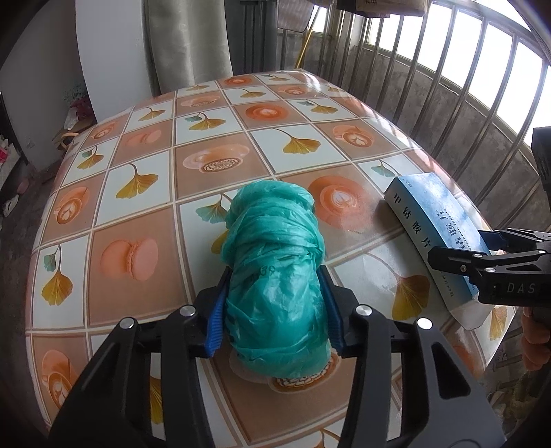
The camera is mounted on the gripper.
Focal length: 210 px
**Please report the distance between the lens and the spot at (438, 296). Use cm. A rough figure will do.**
~13 centimeters.

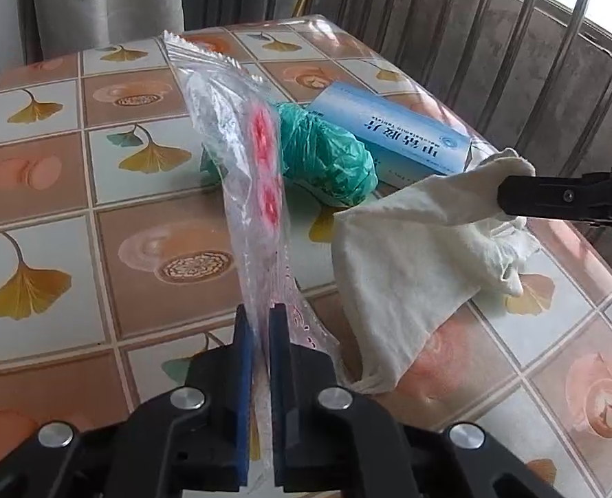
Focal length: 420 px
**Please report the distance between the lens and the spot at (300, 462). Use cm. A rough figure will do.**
~7 centimeters.

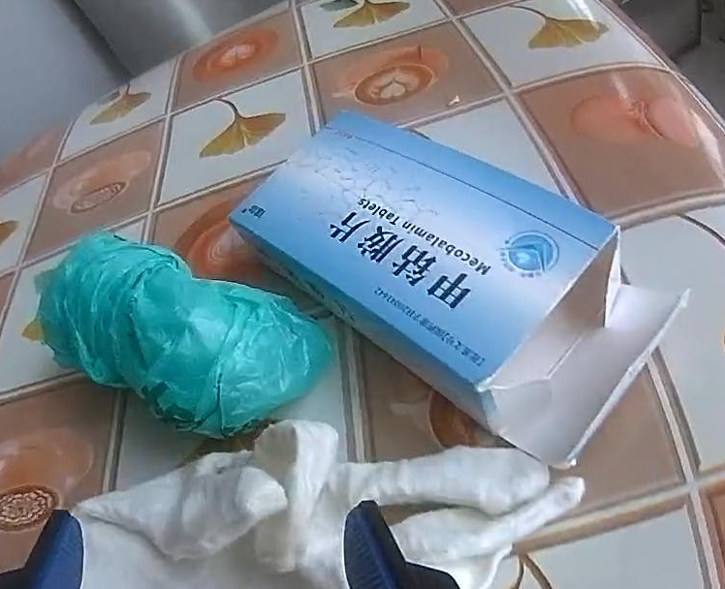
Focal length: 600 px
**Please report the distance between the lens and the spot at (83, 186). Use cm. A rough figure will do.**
~35 centimeters.

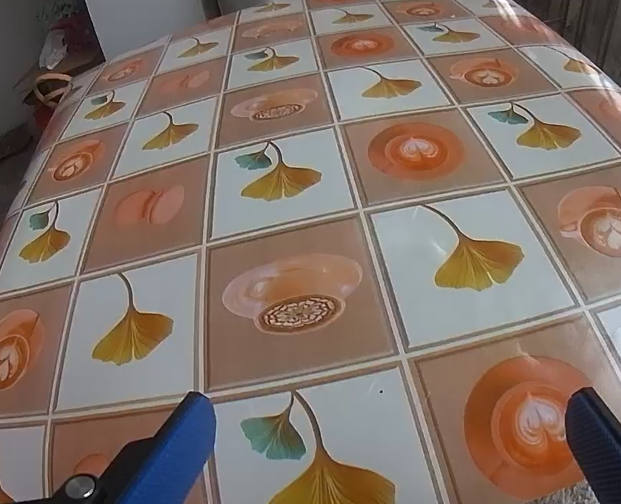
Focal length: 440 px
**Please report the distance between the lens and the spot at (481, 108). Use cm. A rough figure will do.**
~31 centimeters.

